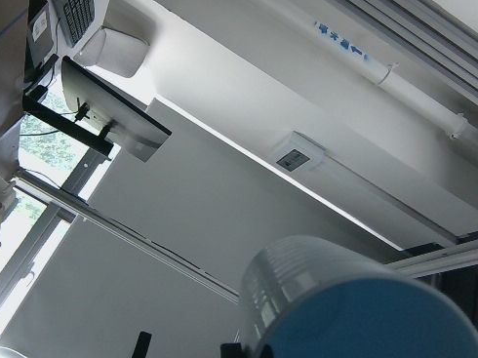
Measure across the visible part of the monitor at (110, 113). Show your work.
True span ≈ 32.2 cm
Endpoints: (62, 75), (155, 150)
Apparent span = √((155 - 62)² + (150 - 75)²) = 119 px
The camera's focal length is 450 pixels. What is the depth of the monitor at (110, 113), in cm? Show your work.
Depth = focal length · true span / apparent span = 450 · 32.2 / 119 = 121.8 cm
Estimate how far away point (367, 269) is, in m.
0.182
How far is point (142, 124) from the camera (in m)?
1.139
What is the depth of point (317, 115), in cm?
258.2
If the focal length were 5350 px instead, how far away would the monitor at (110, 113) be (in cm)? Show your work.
Depth = focal length · true span / apparent span = 5350 · 32.2 / 119 = 1447.6 cm
